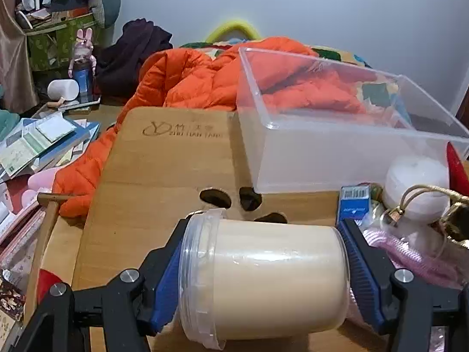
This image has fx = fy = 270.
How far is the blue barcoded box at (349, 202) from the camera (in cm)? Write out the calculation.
True size ~ 2.8 cm
Endpoints: (338, 202), (371, 204)
Size in pixels = sqrt((371 - 338)**2 + (204 - 202)**2) = 33 px
Depth = focal length * true size / size in pixels = 270 * 2.8 / 33 = 22.9 cm
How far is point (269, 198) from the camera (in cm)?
22.2
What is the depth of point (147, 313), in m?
0.062
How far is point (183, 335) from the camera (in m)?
0.123
